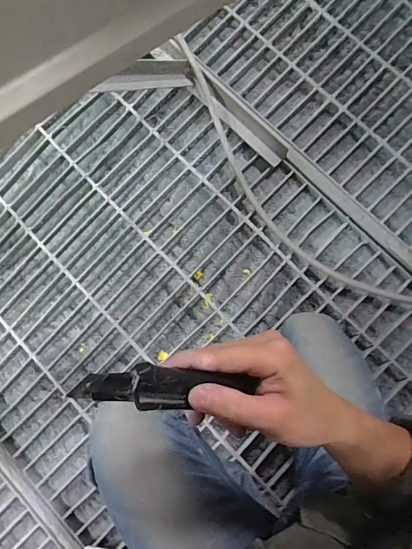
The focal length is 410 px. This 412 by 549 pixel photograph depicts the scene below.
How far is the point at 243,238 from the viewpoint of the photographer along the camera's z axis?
0.942 m

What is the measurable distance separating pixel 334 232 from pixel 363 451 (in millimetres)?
651

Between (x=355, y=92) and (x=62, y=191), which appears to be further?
(x=62, y=191)

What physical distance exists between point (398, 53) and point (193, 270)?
0.681 metres

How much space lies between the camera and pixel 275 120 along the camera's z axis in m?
0.957

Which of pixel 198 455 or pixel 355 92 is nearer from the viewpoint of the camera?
pixel 198 455

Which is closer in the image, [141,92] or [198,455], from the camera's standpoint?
[198,455]

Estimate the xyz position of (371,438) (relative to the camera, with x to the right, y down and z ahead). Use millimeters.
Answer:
(134, 132, 326)

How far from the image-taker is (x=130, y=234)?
1.008 metres

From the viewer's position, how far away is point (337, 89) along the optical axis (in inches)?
37.20

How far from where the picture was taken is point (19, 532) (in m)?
0.929

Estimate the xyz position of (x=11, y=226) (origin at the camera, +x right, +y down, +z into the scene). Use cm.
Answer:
(-48.2, -11.9, 103.6)

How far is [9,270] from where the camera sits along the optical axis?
3.335 ft

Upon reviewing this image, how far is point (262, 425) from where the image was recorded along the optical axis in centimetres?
27.4

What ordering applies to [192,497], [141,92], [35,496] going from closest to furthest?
[192,497] < [35,496] < [141,92]

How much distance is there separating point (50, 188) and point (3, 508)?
740 millimetres

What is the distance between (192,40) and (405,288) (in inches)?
29.94

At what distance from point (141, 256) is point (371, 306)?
54.7 cm

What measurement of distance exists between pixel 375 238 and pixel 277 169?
0.270 meters

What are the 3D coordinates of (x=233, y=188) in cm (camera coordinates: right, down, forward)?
(6.4, -19.7, 94.4)

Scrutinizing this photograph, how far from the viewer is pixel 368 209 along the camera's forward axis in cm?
91.3

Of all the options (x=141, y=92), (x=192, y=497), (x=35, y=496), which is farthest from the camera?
(x=141, y=92)

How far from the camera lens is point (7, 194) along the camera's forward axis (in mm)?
1039
